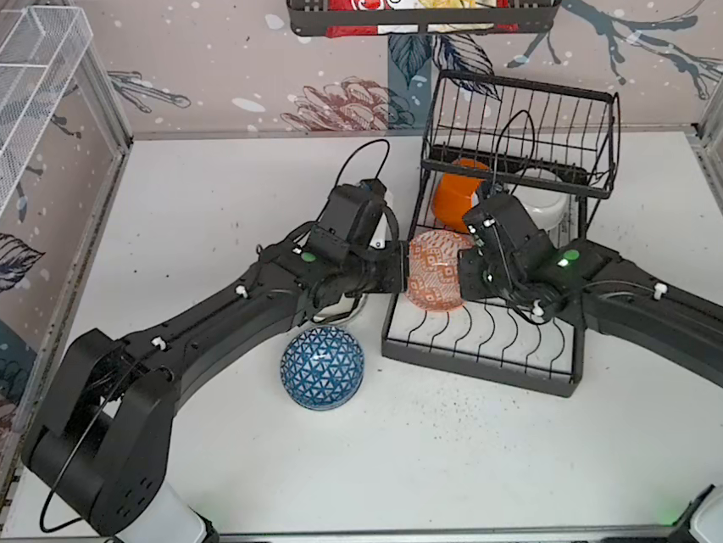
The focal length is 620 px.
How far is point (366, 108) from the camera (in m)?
1.24
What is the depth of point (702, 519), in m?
0.63
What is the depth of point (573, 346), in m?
0.92
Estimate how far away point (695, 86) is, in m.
1.21
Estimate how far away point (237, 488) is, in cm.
81.6
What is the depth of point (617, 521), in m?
0.80
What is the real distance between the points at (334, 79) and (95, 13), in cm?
43.2
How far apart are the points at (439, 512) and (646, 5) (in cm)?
87.3
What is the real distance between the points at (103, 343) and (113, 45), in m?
0.79
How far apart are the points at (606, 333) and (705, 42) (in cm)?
76.1
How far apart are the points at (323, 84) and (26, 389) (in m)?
0.71
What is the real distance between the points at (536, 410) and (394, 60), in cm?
65.4
